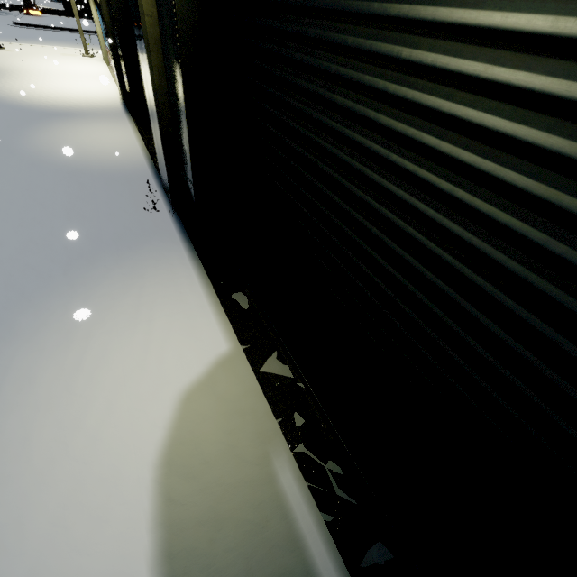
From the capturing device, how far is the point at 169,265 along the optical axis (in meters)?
4.31

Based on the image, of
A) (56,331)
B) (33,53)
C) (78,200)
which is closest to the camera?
(56,331)

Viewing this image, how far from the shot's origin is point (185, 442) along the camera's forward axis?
8.63 ft

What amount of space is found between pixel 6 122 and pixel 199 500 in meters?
10.5

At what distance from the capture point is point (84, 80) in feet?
38.9

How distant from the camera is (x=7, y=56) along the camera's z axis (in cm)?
1343

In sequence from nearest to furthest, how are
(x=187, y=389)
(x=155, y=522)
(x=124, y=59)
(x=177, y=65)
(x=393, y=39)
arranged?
1. (x=393, y=39)
2. (x=155, y=522)
3. (x=187, y=389)
4. (x=177, y=65)
5. (x=124, y=59)

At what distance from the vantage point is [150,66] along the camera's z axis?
4.06m

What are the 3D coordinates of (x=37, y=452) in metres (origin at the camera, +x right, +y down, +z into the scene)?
(-2.12, 1.38, 2.43)

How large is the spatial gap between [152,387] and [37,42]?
89.4 ft

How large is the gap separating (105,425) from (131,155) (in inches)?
263

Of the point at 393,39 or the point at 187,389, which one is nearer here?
the point at 393,39

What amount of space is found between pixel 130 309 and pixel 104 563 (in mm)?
2428

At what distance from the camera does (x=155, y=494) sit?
91.7 inches

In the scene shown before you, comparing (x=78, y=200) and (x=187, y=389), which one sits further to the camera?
(x=78, y=200)

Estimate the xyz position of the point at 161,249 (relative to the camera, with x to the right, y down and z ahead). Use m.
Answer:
(-2.01, -0.62, 4.57)

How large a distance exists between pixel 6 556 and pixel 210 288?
2901 mm

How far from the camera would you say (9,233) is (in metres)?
4.43

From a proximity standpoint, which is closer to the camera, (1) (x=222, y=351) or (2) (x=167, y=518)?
(2) (x=167, y=518)

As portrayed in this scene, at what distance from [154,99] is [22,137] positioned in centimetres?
531

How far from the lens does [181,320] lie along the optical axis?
11.9 feet

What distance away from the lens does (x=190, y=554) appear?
2.10m

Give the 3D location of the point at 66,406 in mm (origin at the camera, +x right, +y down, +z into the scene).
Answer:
(-2105, 1114, 2732)
